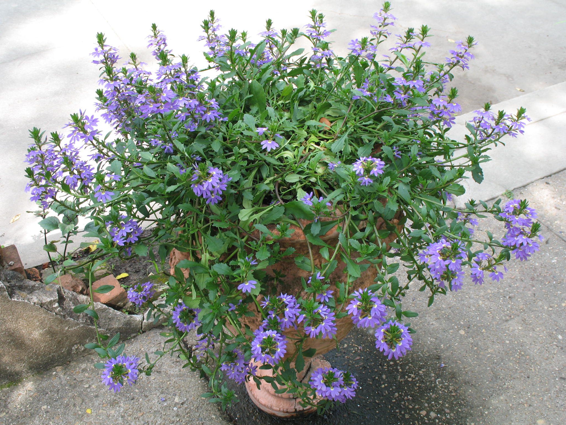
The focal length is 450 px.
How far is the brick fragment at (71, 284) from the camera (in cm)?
217.4
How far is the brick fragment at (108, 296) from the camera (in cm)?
221.9
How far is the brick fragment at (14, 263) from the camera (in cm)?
214.1
